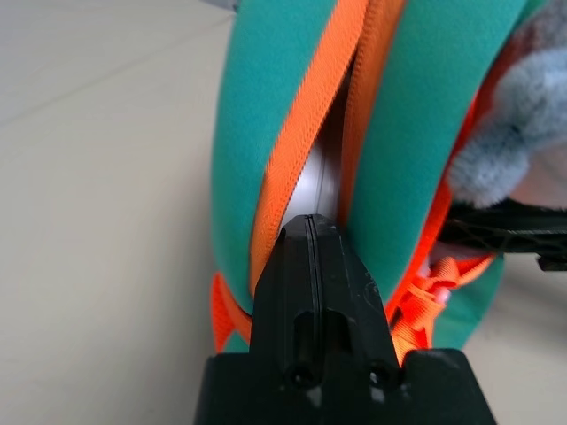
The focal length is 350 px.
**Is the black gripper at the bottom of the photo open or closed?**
The gripper is closed, with its fingers together.

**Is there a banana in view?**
No, there isn't.

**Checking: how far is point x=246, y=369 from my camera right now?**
2.5 in, roughly.

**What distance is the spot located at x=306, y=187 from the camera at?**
Around 4.4 in.

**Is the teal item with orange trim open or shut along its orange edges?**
Partly open

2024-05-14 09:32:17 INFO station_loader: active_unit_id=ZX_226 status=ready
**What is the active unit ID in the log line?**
ZX_226

